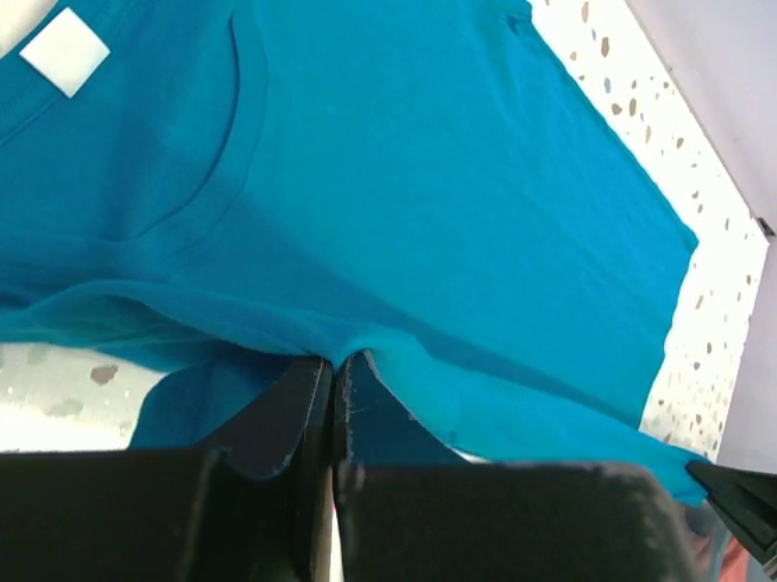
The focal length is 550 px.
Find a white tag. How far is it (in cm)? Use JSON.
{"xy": [67, 50], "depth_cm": 21.5}
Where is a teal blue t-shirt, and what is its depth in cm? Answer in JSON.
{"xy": [329, 152], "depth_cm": 30.0}
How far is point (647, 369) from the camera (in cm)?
56.9
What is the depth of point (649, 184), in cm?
53.4
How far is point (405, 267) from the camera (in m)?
0.342
